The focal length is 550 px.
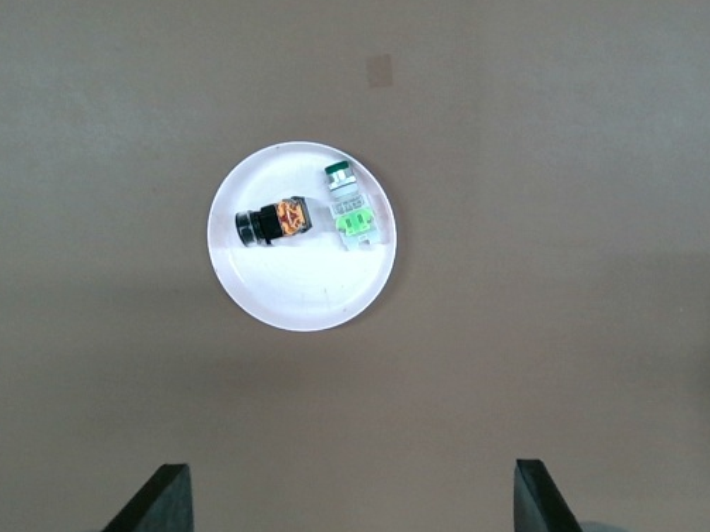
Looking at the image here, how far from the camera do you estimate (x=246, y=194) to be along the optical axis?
54.7 cm

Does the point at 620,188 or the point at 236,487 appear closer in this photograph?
the point at 620,188

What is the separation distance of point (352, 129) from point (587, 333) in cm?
31.1

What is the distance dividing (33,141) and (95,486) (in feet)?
1.218

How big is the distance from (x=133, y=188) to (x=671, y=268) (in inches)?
21.37

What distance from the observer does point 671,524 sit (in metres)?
0.555

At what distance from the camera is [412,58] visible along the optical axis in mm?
518

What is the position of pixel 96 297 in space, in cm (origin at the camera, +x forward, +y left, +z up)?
(58.4, 26.7, -3.2)

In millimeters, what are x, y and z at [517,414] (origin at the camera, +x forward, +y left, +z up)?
(555, -168, -153)

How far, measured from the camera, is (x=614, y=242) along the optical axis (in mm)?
521

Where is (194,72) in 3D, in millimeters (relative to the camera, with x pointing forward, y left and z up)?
(542, 156, 188)

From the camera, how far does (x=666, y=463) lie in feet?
1.792

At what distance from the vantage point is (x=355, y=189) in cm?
52.0

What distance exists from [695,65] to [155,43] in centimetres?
51.6

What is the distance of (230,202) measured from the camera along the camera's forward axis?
54.7 centimetres

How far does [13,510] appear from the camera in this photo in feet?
2.062

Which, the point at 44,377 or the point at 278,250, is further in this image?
the point at 44,377

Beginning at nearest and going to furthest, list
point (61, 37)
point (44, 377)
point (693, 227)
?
point (693, 227)
point (61, 37)
point (44, 377)

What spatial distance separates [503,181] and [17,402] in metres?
0.563

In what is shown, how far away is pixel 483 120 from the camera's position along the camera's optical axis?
519 mm

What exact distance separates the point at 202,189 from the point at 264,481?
0.316m

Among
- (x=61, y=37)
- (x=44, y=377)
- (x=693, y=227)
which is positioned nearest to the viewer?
(x=693, y=227)
